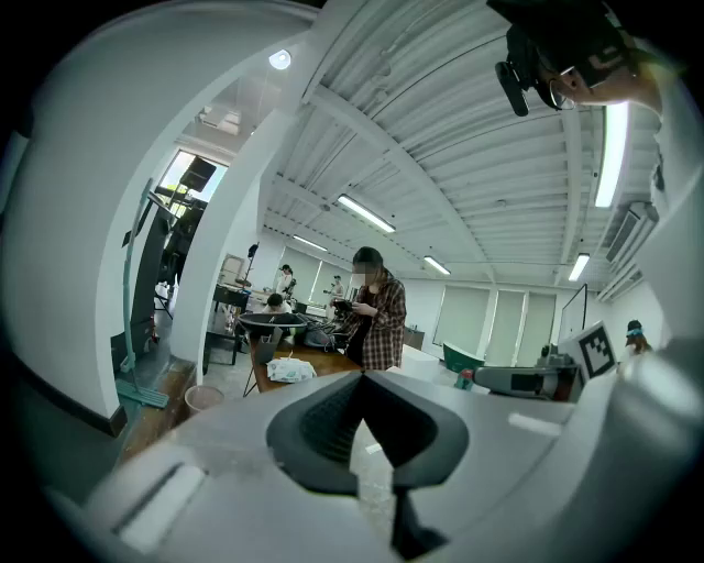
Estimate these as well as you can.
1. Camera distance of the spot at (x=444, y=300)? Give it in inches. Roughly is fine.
186 in, roughly.
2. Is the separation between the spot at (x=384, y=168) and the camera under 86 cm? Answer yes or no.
no
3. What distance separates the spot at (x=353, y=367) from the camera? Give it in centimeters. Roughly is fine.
I'd estimate 90 cm.
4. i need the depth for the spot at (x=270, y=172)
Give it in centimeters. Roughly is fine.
Estimated at 221 cm.
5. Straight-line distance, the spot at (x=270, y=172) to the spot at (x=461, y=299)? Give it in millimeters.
Just about 5483 mm.
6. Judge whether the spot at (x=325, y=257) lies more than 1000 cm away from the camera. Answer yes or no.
no
